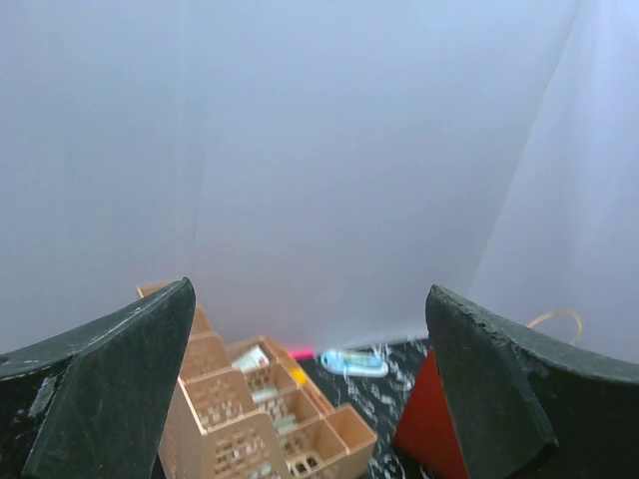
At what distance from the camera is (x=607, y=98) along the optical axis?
0.813 m

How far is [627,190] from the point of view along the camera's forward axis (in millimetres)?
776

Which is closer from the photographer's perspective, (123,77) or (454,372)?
(454,372)

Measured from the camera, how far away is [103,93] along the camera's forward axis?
0.609m

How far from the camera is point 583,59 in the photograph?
0.859 metres

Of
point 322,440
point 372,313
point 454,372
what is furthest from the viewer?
point 372,313

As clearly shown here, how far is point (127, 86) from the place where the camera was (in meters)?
0.618

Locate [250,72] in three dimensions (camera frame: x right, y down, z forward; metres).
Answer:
(-0.108, -0.296, 0.680)

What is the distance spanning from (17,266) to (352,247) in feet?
2.158

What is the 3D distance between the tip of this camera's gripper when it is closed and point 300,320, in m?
0.820

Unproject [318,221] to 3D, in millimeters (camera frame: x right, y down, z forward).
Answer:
(13, -46, 859)

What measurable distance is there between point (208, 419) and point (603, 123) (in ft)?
3.124

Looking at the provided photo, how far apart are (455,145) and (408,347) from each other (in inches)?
21.29

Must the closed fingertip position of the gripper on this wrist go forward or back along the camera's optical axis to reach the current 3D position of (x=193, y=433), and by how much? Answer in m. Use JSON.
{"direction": "forward", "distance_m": 0.301}

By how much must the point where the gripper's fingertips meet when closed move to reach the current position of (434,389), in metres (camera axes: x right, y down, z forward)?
(0.206, 0.227, 0.501)

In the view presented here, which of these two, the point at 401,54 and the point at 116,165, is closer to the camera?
the point at 116,165

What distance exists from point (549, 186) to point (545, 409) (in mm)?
1018

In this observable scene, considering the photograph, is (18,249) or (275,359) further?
(275,359)

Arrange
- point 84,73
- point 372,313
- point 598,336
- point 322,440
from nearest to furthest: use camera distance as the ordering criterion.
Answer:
1. point 84,73
2. point 322,440
3. point 598,336
4. point 372,313

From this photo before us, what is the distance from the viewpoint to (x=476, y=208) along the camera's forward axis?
3.380 feet

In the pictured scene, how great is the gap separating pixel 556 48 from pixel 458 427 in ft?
3.576

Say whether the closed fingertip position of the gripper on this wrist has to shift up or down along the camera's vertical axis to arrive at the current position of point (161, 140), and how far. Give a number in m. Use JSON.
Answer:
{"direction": "up", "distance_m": 0.194}

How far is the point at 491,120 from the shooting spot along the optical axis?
36.56 inches

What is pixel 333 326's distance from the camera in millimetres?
1003

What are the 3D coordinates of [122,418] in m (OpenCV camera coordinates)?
(-0.046, 0.043, 0.095)

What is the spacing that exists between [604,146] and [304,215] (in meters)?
0.652

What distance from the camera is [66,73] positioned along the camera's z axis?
58.0 centimetres
